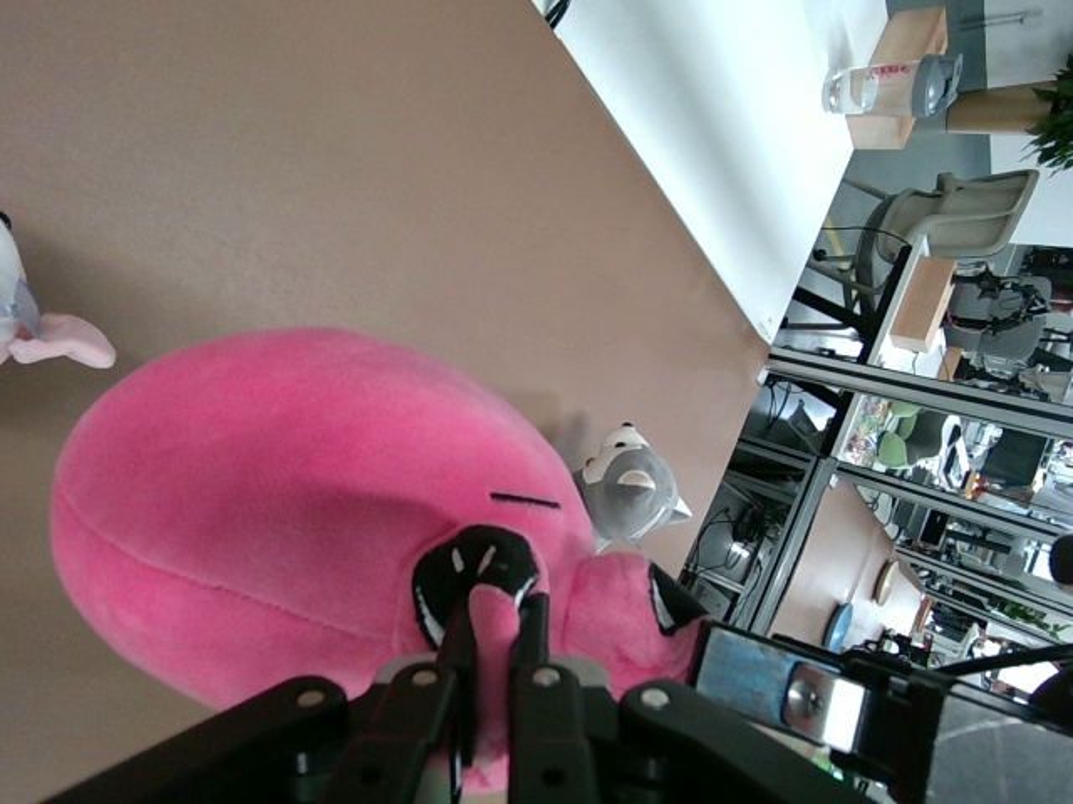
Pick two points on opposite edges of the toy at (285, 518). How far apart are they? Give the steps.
Real size: about 15.1 cm
Endpoints: (50, 526), (583, 510)
Apparent size = sqrt((583 - 50)^2 + (526 - 510)^2) = 533 px
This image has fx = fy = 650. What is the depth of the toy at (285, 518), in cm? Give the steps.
Depth = focal length * real size / apparent size = 650 * 15.1 / 533 = 18.4 cm
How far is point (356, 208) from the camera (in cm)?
52.4
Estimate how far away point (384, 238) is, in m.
0.550
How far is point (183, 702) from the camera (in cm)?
50.7
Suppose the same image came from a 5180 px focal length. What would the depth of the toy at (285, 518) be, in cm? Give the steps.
Depth = focal length * real size / apparent size = 5180 * 15.1 / 533 = 146.8 cm
